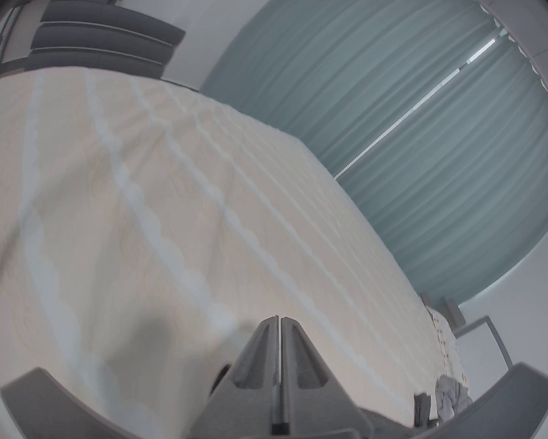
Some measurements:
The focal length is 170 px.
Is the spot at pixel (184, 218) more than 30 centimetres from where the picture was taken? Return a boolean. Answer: False
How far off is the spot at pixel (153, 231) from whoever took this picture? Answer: 10 centimetres.
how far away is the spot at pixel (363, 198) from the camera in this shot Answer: 122 centimetres.
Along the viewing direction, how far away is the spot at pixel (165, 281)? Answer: 9 centimetres.
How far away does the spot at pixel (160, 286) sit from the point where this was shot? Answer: 9 centimetres.
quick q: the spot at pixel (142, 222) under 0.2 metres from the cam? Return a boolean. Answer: True
